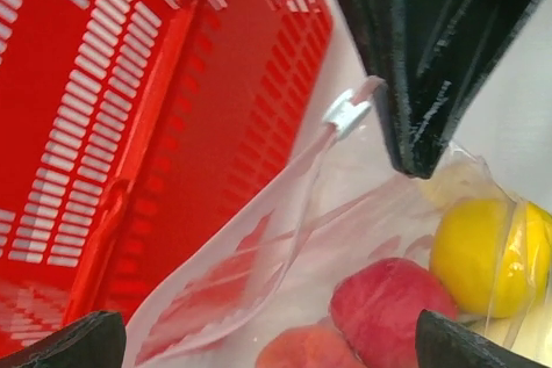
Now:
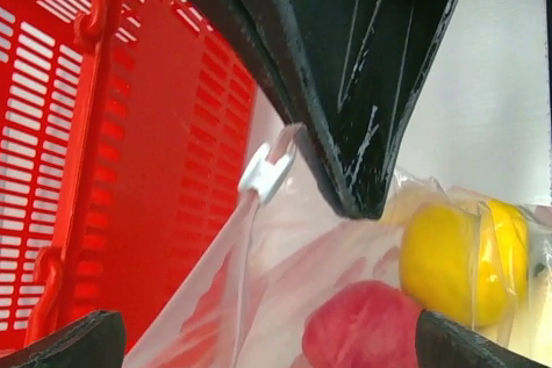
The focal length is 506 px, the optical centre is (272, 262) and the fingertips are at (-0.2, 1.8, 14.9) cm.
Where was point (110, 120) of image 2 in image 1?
[190, 75]
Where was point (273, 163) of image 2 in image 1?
[354, 104]
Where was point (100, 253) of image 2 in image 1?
[157, 195]
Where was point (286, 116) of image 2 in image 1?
[371, 71]
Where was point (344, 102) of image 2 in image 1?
[424, 70]
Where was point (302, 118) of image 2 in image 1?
[385, 76]
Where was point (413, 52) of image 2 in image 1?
[489, 42]
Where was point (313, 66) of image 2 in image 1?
[407, 33]
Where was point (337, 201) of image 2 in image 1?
[397, 155]
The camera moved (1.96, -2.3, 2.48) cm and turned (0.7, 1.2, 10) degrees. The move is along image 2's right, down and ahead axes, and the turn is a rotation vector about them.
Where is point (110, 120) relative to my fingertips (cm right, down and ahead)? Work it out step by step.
Match in image 1: (190, 75)
Lens distortion: small
Corrected for the turn = (190, 75) rotated by (-0.7, -1.2, -10) degrees = (149, 99)
Shift in x = 149 - 110 = 39 px
Pixels from centre = 149 - 272 = -123 px
Depth = (focal length · move right - pixels from centre · move ahead) / shift = (506 · 1.96 - (-123) · 2.48) / 39 = (991.76 - (-305.04)) / 39 = 1296.8 / 39 = 33.3 cm
Right of the camera ≈ -10.7 cm
Down from the camera ≈ -9.5 cm
Offset = (right, down, depth) - fingertips = (-10.7, -9.5, 33.3) - (-0.2, 1.8, 14.9) = (-10.5, -11.3, 18.4) cm
Would the fingertips close on that exact spot? no
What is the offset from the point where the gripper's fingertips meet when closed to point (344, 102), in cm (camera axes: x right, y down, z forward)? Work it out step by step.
Match in image 1: (424, 70)
Lens distortion: small
Corrected for the turn = (424, 70) rotated by (-0.7, -1.2, -10) degrees = (377, 56)
Shift in y = 56 - 102 = -46 px
Pixels from centre = 56 - 262 = -206 px
Depth = (focal length · move down - pixels from centre · move ahead) / shift = (506 · (-2.3) - (-206) · 2.48) / (-46) = (-1163.8 - (-510.88)) / (-46) = -652.92 / (-46) = 14.2 cm
Right of the camera = (x - centre x) · depth / focal length = (344 - 272) · 14.2 / 506 = 2.0 cm
Down from the camera = (y - centre y) · depth / focal length = (102 - 262) · 14.2 / 506 = -4.5 cm
Offset = (right, down, depth) - fingertips = (2.0, -4.5, 14.2) - (-0.2, 1.8, 14.9) = (2.2, -6.3, -0.7) cm
Would the fingertips close on that exact spot? no
